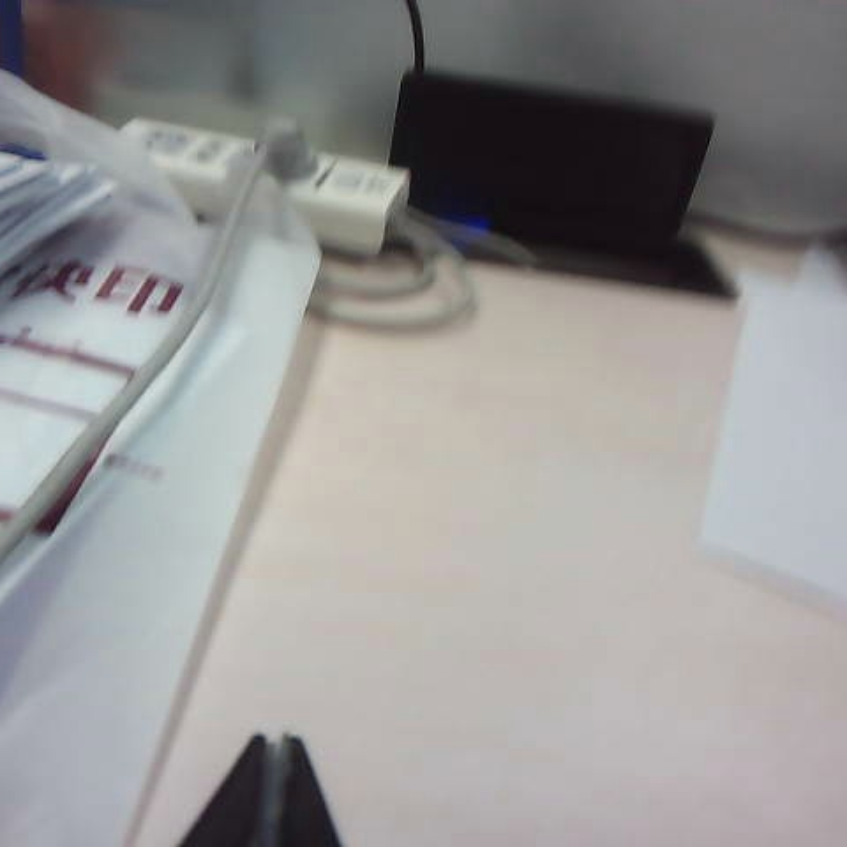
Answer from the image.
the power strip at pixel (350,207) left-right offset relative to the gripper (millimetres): 3 right
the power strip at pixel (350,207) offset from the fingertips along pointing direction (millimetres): 418
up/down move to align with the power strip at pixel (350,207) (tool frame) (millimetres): 38 down
